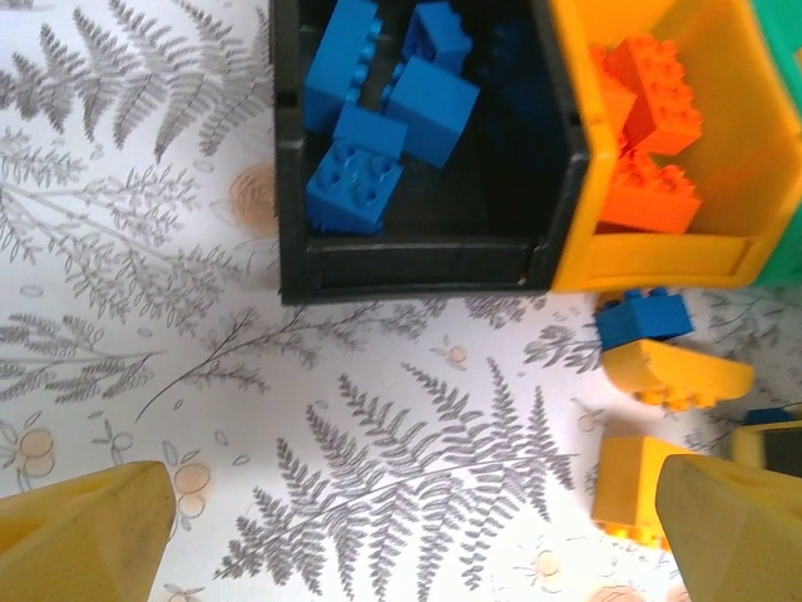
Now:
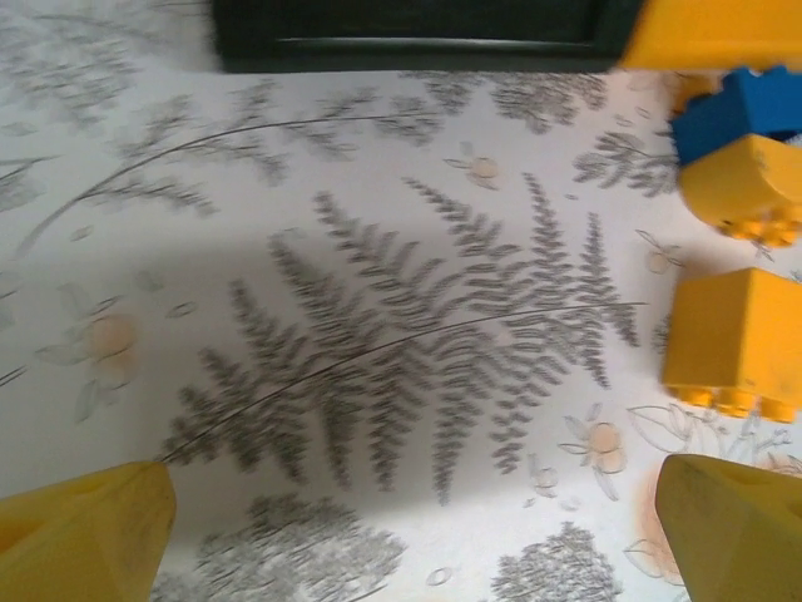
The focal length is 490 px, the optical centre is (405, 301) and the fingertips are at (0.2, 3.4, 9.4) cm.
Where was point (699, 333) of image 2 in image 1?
[614, 481]
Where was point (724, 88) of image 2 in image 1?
[625, 301]
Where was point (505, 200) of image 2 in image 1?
[472, 377]
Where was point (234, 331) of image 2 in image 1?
[278, 475]
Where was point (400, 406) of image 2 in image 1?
[393, 534]
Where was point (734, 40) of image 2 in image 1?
[625, 276]
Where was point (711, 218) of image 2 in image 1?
[626, 389]
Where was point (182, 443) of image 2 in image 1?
[236, 560]
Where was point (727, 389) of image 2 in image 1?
[632, 527]
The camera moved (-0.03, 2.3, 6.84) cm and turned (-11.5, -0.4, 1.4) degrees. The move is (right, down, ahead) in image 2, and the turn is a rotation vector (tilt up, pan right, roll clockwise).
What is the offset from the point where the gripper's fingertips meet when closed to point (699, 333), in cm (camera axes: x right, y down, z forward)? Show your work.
In image 1: (614, 481)
Lens distortion: small
Without the rotation = (614, 481) rotated by (11.5, 0.4, -1.4) degrees = (611, 371)
Parallax in x = 611 - 699 = -88 px
Pixels from centre = 611 - 405 = 206 px
Depth = (focal length * move right - pixels from centre * move ahead) / parallax = (490 * (-0.03) - 206 * 6.84) / (-88) = (-14.7 - 1409.04) / (-88) = -1423.74 / (-88) = 16.2 cm
Right of the camera = (x - centre x) * depth / focal length = (699 - 405) * 16.2 / 490 = 9.7 cm
Down from the camera = (y - centre y) * depth / focal length = (333 - 301) * 16.2 / 490 = 1.1 cm
From the fingertips = (right, down, depth) - fingertips = (9.7, 1.1, 16.2) - (0.2, 3.4, 9.4) = (9.5, -2.3, 6.8) cm
If I closed now, would that point be between the fingertips? no
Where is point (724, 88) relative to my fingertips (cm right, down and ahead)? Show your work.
In image 1: (625, 301)
Lens distortion: small
Without the rotation = (625, 301) rotated by (11.5, 0.4, -1.4) degrees = (633, 196)
Parallax in y = 196 - 88 = 108 px
Pixels from centre = 196 - 301 = -105 px
Depth = (focal length * move down - pixels from centre * move ahead) / parallax = (490 * 2.3 - (-105) * 6.84) / 108 = (1127 - (-718.2)) / 108 = 1845.2 / 108 = 17.1 cm
Right of the camera: about 11.3 cm
Down from the camera: about -7.6 cm
From the fingertips = (right, down, depth) - fingertips = (11.3, -7.6, 17.1) - (0.2, 3.4, 9.4) = (11.1, -11.0, 7.7) cm
If I closed now, would that point be between the fingertips? no
